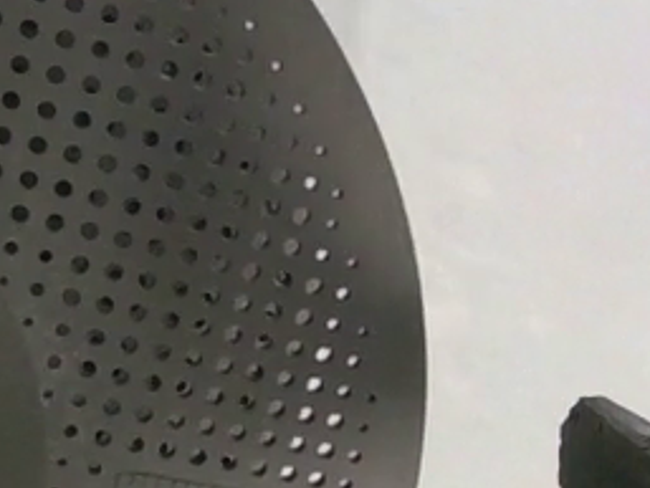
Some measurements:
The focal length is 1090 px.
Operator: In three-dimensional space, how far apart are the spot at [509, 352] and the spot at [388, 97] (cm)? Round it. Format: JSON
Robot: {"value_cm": 6}
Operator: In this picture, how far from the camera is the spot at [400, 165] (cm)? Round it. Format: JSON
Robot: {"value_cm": 23}
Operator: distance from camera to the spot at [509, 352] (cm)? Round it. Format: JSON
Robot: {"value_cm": 24}
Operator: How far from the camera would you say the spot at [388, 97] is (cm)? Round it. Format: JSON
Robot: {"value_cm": 22}
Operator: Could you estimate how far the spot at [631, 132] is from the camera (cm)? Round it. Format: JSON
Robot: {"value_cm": 24}
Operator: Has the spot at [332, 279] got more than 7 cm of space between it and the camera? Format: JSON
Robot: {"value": true}
